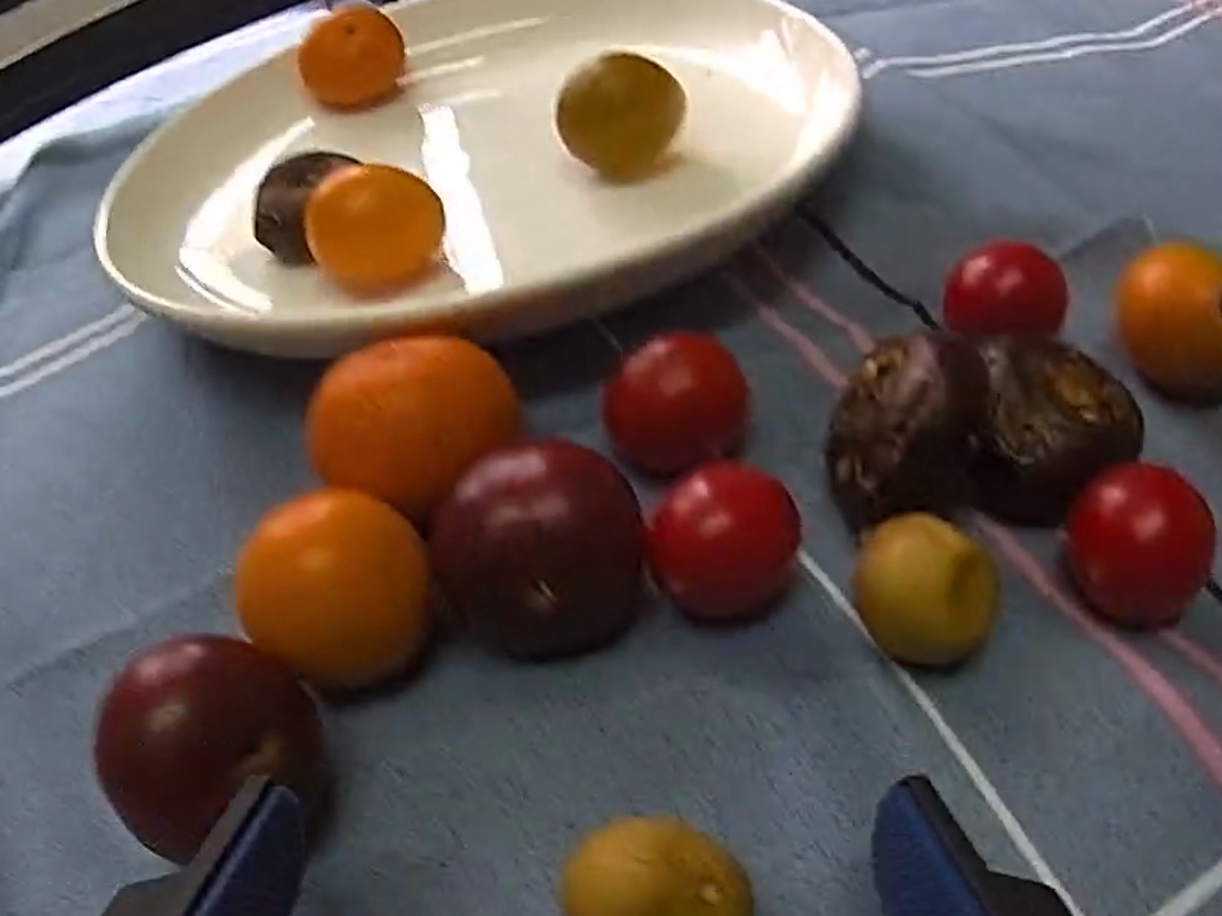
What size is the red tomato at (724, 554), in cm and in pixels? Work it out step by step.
Actual span ≈ 2.9 cm
Opposite edges: (724, 462), (724, 620)
Span in the image = 620 − 462 = 158 px
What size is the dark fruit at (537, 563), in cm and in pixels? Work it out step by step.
Actual span ≈ 3.9 cm
Opposite edges: (537, 441), (537, 657)
Span in the image = 657 − 441 = 216 px
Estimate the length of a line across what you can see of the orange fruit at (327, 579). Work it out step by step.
Actual span ≈ 3.8 cm
Opposite edges: (253, 530), (424, 644)
Span in the image = √((424 − 253)² + (644 − 530)²) = 206 px
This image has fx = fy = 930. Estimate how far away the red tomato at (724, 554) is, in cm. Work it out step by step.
Distance from the camera = focal length × actual span ÷ span in the image = 930 × 2.9 ÷ 158 = 17.1 cm
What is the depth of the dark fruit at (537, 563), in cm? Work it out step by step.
Distance from the camera = focal length × actual span ÷ span in the image = 930 × 3.9 ÷ 216 = 16.8 cm
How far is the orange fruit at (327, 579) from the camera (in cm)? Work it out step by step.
Distance from the camera = focal length × actual span ÷ span in the image = 930 × 3.8 ÷ 206 = 17.2 cm
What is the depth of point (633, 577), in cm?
16.8
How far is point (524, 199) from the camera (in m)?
0.278
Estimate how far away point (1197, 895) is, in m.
0.122
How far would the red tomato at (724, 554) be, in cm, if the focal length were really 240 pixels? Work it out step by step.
Distance from the camera = focal length × actual span ÷ span in the image = 240 × 2.9 ÷ 158 = 4.4 cm
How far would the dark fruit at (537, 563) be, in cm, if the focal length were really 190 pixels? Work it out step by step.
Distance from the camera = focal length × actual span ÷ span in the image = 190 × 3.9 ÷ 216 = 3.4 cm
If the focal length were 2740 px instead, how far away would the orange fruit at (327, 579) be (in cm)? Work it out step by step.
Distance from the camera = focal length × actual span ÷ span in the image = 2740 × 3.8 ÷ 206 = 50.5 cm
